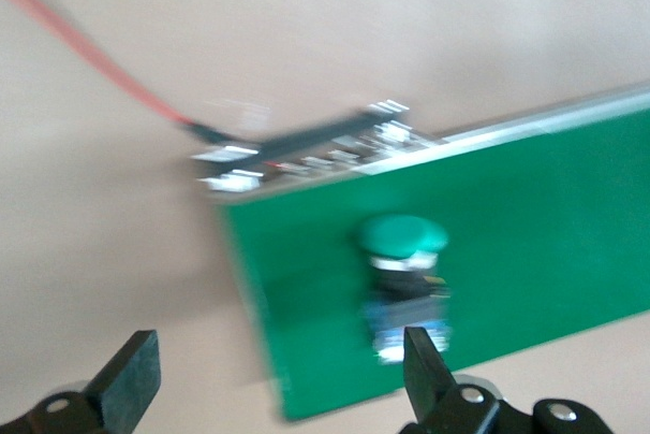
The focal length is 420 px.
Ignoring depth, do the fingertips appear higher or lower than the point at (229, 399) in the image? The fingertips are higher in the image.
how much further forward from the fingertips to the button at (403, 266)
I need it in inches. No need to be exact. Looks like 3 inches.
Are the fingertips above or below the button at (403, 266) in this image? The fingertips appear below the button at (403, 266) in the image.
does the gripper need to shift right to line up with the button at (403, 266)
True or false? true
